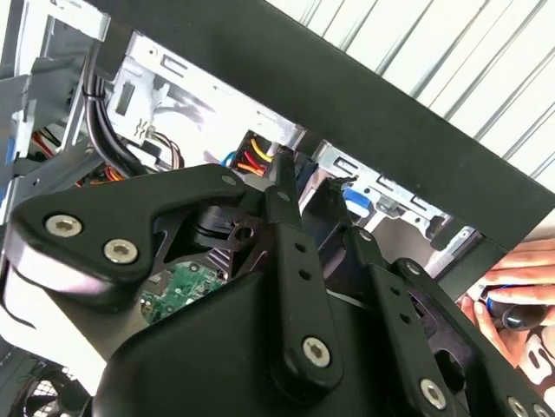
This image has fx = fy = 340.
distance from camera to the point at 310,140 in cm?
16.3 centimetres.
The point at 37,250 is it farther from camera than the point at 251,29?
No.
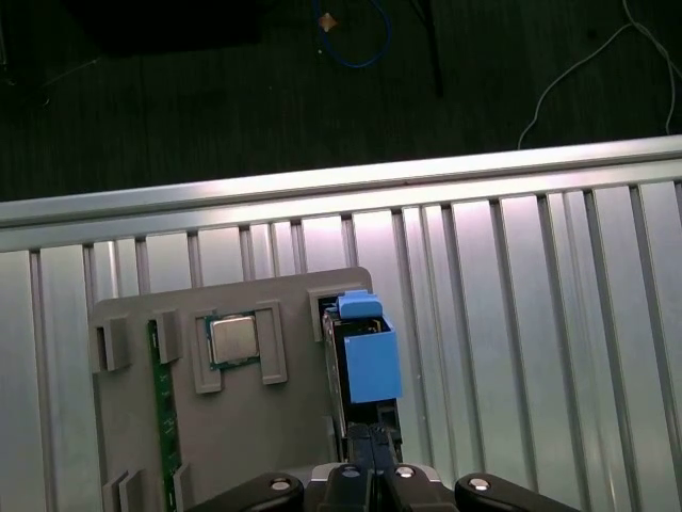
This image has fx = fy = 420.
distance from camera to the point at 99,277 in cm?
31.4 centimetres.
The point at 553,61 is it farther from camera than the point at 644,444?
Yes.
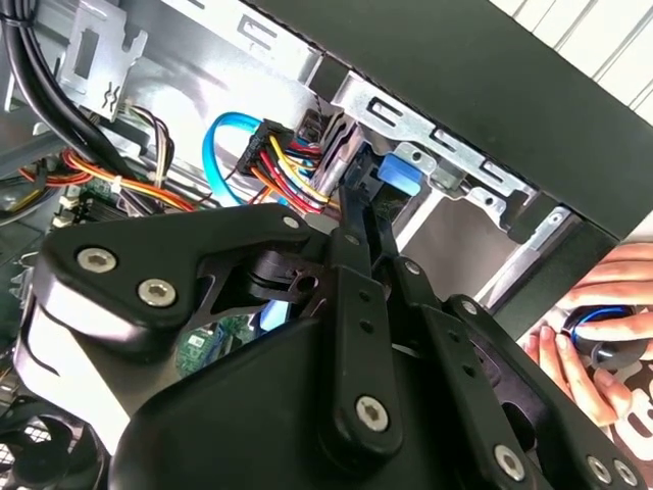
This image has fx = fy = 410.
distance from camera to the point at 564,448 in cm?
8.0 centimetres.
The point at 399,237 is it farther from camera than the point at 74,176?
No.
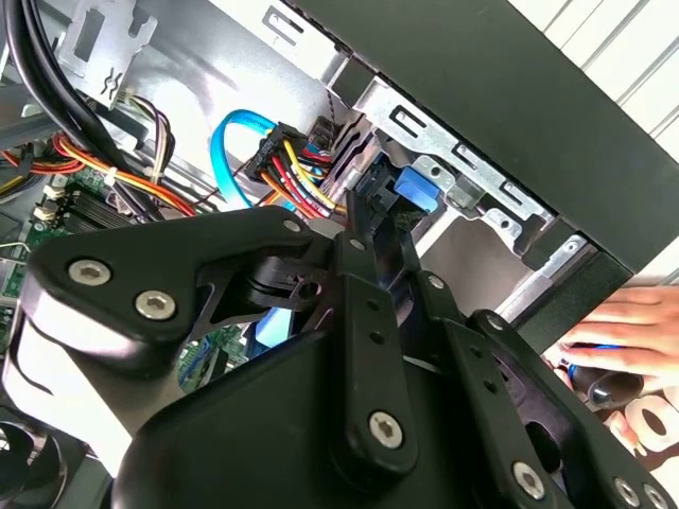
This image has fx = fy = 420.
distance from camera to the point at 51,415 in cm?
7.5 centimetres.
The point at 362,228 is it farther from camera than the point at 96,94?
No.
